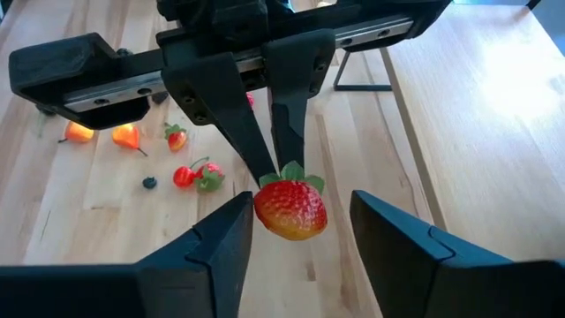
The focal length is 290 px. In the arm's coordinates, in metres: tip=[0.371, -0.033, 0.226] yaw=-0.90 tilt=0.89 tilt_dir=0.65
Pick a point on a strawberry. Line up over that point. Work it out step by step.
Strawberry: at (287, 201)
Going straight down, the gripper lands at: (306, 207)
Offset right in the picture ~ -0.008 m
Offset up in the picture ~ -0.001 m
Picture right, in the arm's axes = (cos(yaw), sin(yaw)) = (cos(-0.90), sin(-0.90)) = (0.622, -0.783)
Picture up, in the arm's axes = (-sin(yaw), cos(yaw)) = (0.783, 0.622)
Move = offset right * picture right + offset up * picture up = -0.008 * (0.622, -0.783) + (-0.001) * (0.783, 0.622) = (-0.006, 0.006) m
Target = tip + move = (0.371, -0.033) + (-0.006, 0.006) = (0.365, -0.027) m
Length of the move = sqrt((-0.006)**2 + 0.006**2) = 0.008 m
Lined up to begin with (within 0.02 m)? 0.008 < 0.02, so yes
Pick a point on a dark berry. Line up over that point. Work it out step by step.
Dark berry: at (150, 181)
Going straight down, the gripper lands at: (306, 207)
Offset right in the picture ~ -0.158 m
Offset up in the picture ~ 0.109 m
Picture right, in the arm's axes = (cos(yaw), sin(yaw)) = (cos(-0.90), sin(-0.90)) = (0.622, -0.783)
Picture up, in the arm's axes = (-sin(yaw), cos(yaw)) = (0.783, 0.622)
Move = offset right * picture right + offset up * picture up = -0.158 * (0.622, -0.783) + 0.109 * (0.783, 0.622) = (-0.013, 0.192) m
Target = tip + move = (0.371, -0.033) + (-0.013, 0.192) = (0.358, 0.159) m
Length of the move = sqrt((-0.013)**2 + 0.192**2) = 0.192 m
Lined up to begin with (within 0.02 m)? 0.192 >= 0.02, so no
